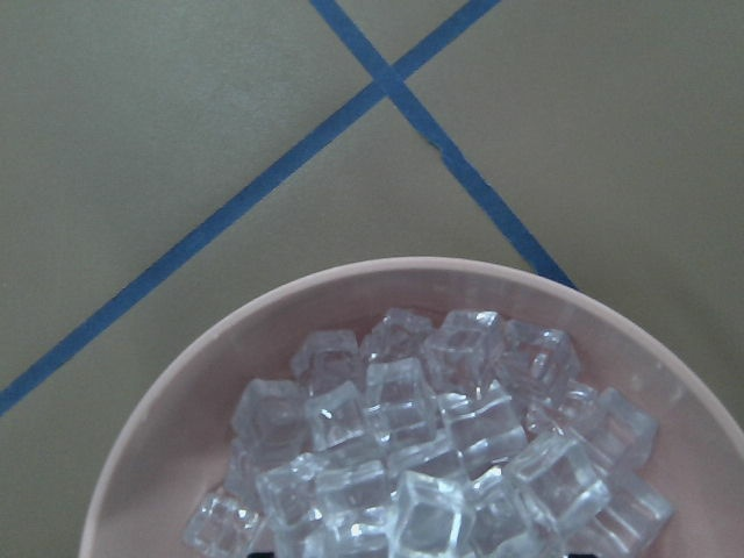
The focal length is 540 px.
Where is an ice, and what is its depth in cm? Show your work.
Location: (327, 360)
Edges: (292, 367), (361, 357)
Size in pixels = √((361 - 292)² + (367 - 357)²) = 70 px
Real size ≈ 2.7 cm
Distance from the camera = focal length · real size / size in pixels = 540 · 2.7 / 70 = 20.8 cm
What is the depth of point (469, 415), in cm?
18.7
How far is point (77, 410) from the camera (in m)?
0.267
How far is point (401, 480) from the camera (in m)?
0.184
